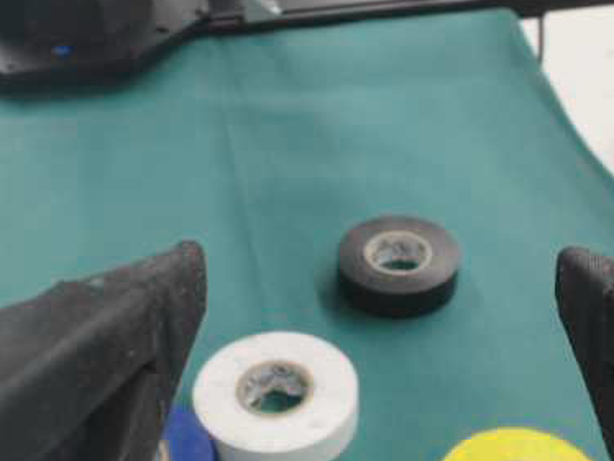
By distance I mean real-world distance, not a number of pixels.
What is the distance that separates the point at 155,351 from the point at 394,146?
56.0 cm

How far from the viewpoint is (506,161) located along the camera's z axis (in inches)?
26.75

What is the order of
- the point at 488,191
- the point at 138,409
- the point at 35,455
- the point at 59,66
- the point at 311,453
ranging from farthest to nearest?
the point at 59,66, the point at 488,191, the point at 311,453, the point at 138,409, the point at 35,455

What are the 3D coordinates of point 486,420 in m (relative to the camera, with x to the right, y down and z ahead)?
(0.087, 0.092, 0.499)

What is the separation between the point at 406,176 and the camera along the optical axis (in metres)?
0.665

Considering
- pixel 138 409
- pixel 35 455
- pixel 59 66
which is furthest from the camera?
pixel 59 66

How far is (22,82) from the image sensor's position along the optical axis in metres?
0.721

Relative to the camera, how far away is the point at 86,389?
0.116 m

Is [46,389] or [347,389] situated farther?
[347,389]

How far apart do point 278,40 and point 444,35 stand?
5.10 inches

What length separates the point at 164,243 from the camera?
2.011 ft

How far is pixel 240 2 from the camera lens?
837mm

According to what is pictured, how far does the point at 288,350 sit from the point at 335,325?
1.91 inches

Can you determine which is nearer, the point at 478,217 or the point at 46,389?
the point at 46,389

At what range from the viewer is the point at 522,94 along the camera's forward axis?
750 millimetres

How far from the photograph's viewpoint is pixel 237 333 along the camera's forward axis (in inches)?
21.75

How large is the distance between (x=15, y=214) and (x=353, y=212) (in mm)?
203

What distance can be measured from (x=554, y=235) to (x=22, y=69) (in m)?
0.370

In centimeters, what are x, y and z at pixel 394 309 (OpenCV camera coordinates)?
(4.7, 4.2, 55.2)

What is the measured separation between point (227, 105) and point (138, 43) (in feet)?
0.263

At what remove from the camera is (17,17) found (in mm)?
731

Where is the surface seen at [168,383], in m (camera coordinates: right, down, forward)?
(-0.019, 0.021, 0.148)

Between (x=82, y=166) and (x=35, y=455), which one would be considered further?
(x=82, y=166)
